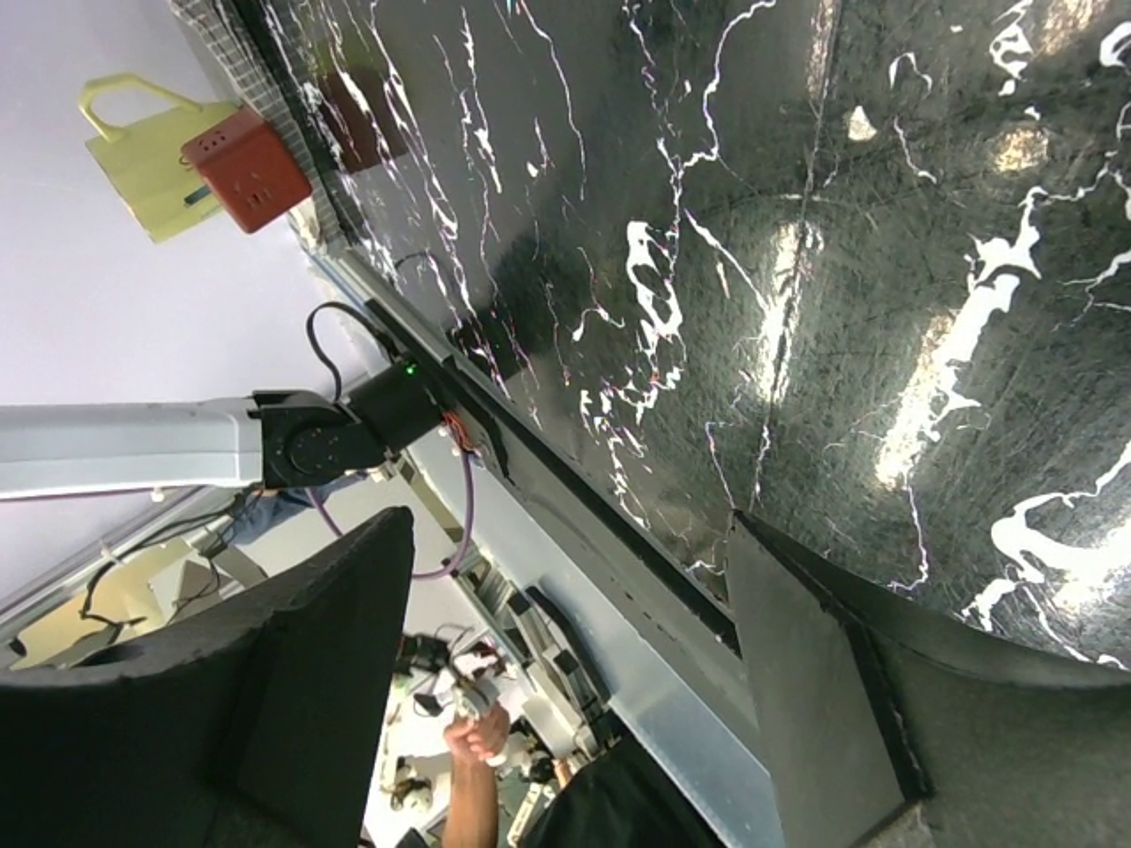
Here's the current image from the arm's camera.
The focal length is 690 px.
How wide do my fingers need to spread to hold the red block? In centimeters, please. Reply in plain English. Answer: The red block has a width of 5.7 cm.
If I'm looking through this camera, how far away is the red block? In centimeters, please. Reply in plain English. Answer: From the viewpoint of this photo, the red block is 45.6 cm away.
